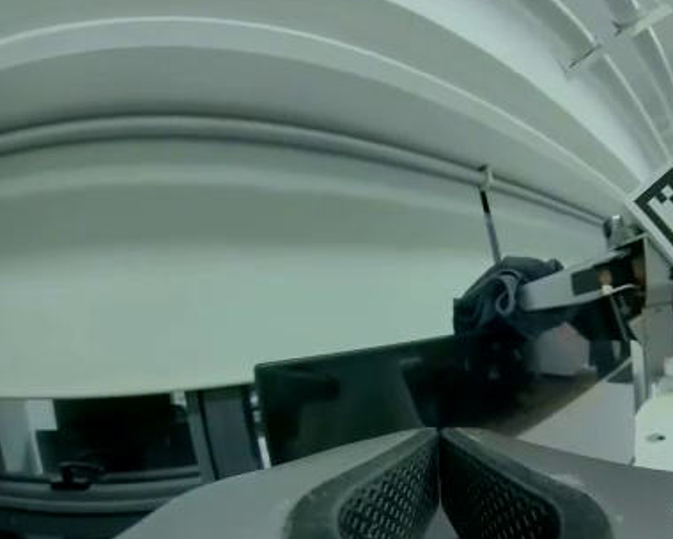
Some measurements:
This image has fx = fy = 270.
The estimated depth of the spot at pixel (381,273) from the camera is 68.3 centimetres.
A straight line from the spot at pixel (610,117) to the spot at pixel (381,273) would be 152.7 centimetres long.
Between the spot at pixel (204,328) and the spot at pixel (502,215), the one closer to the camera is the spot at pixel (204,328).
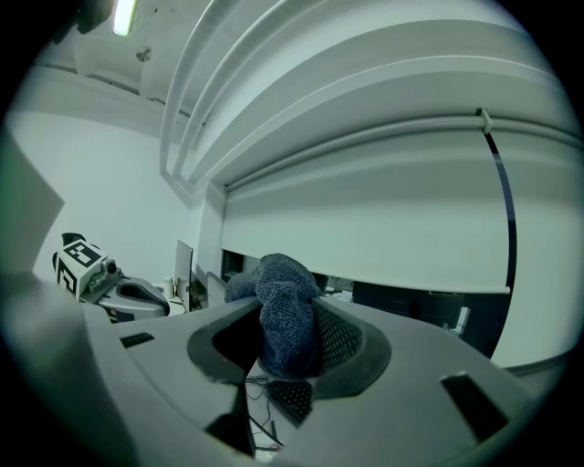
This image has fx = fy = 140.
The estimated depth of the spot at pixel (368,207) from the camera is 47.1 centimetres.
A straight line from the spot at pixel (245,174) to the spot at pixel (233,230) would be 47.0 centimetres long.
Between the spot at pixel (325,146) and the spot at pixel (245,174), the one closer to the camera is the spot at pixel (325,146).
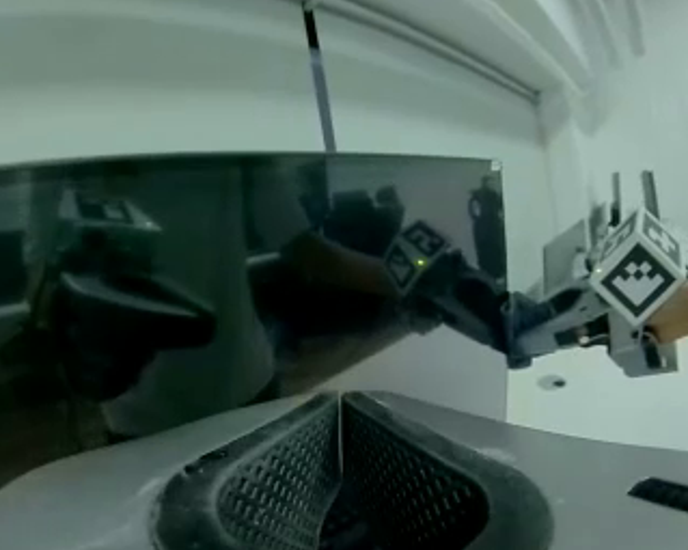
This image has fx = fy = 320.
The estimated depth of the spot at pixel (518,417) from the camera is 58.9 centimetres.
A straight line from the spot at pixel (432,124) to the spot at pixel (136,253) would be 105.1 centimetres long.
Between the spot at pixel (538,333) and the spot at pixel (533,281), the one closer to the camera is the spot at pixel (538,333).
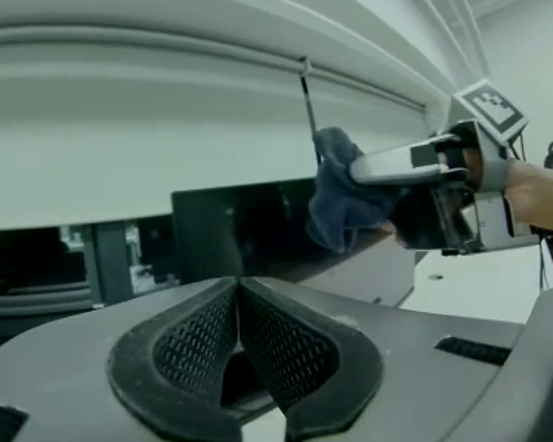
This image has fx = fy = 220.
The estimated depth of the spot at pixel (61,293) from the camera is 50.1 centimetres.
A straight line from the spot at pixel (61,293) to the spot at pixel (370,104) would be 179.1 centimetres long.
Between the spot at pixel (370,104) and the spot at pixel (77,302), the one closer to the camera is the spot at pixel (77,302).
